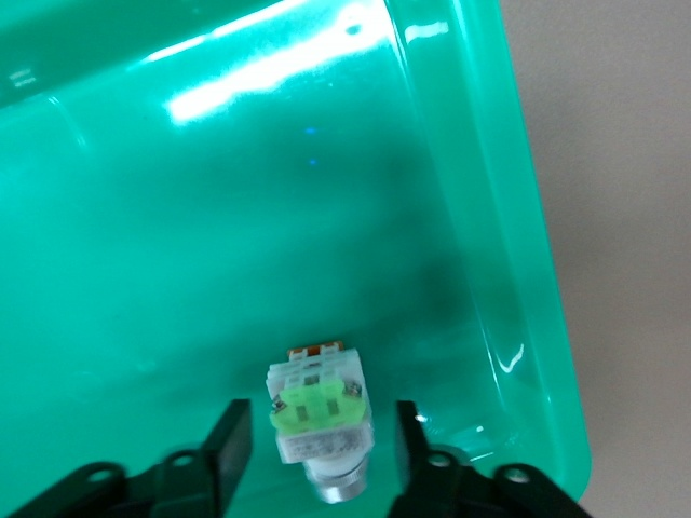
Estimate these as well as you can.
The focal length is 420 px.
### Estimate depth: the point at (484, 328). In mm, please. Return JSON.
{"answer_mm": 179}

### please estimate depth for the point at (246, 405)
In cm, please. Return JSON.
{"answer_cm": 15.6}

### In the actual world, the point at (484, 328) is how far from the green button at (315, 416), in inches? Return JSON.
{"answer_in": 3.1}

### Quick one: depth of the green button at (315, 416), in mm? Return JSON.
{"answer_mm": 157}

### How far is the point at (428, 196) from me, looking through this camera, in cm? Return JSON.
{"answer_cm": 16.1}

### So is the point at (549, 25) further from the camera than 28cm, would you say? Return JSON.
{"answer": false}

